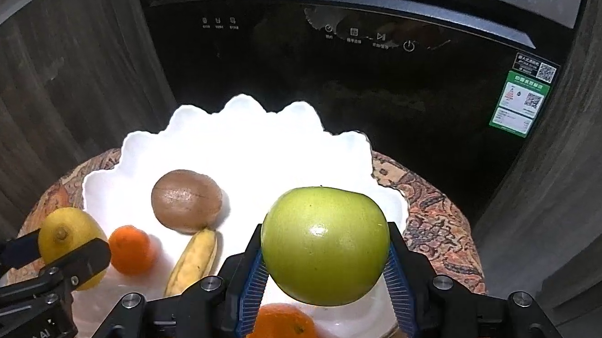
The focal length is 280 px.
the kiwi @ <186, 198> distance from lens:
20.4 centimeters
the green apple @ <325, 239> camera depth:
8.4 centimeters
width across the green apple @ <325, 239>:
4.5 centimeters
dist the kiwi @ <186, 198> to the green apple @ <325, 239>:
16.3 centimeters
